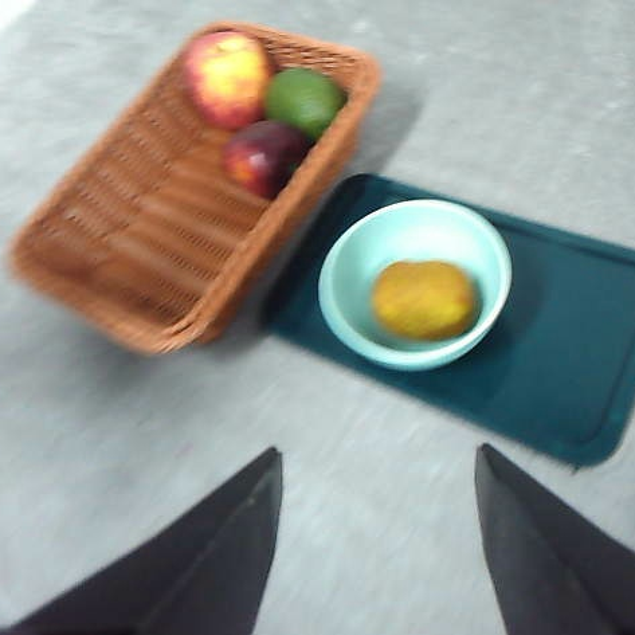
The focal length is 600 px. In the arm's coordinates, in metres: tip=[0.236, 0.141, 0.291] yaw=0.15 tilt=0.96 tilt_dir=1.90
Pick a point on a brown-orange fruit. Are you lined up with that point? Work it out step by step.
Brown-orange fruit: at (423, 297)
Going straight down, the gripper lands at: (487, 619)
Error right in the picture ~ -0.020 m
Error up in the picture ~ 0.184 m
Picture right, in the arm's axes = (cos(yaw), sin(yaw)) = (cos(0.15), sin(0.15)) = (0.989, 0.149)
Picture up, in the arm's axes = (-sin(yaw), cos(yaw)) = (-0.149, 0.989)
Move = error right * picture right + error up * picture up = -0.020 * (0.989, 0.149) + 0.184 * (-0.149, 0.989) = (-0.047, 0.179) m
Goal = tip + move = (0.236, 0.141) + (-0.047, 0.179) = (0.189, 0.320) m
Distance to move = sqrt((-0.047)**2 + 0.179**2) = 0.185 m
Lined up (within 0.02 m)? 0.185 >= 0.02, so no
